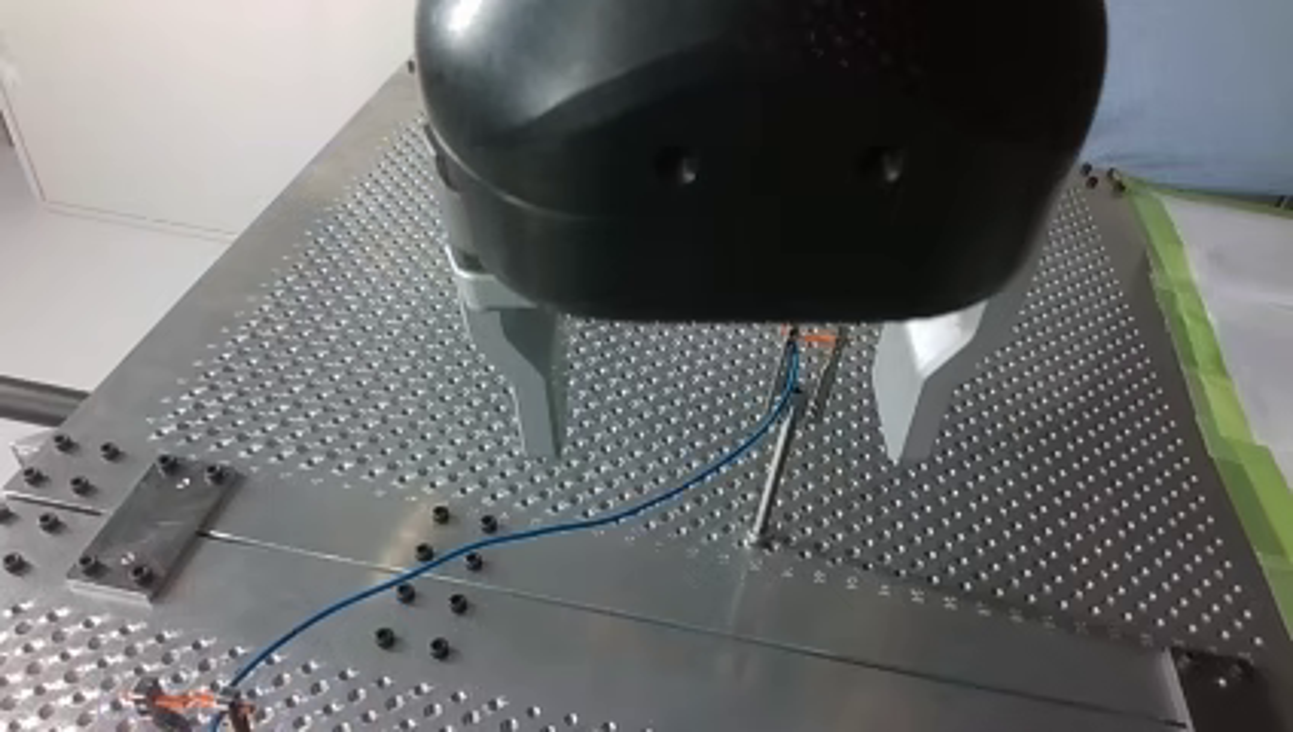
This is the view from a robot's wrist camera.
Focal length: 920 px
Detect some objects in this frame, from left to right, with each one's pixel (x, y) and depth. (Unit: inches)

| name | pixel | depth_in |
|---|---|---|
| metal rod | [22, 401] | 25.6 |
| metal rod | [760, 529] | 22.9 |

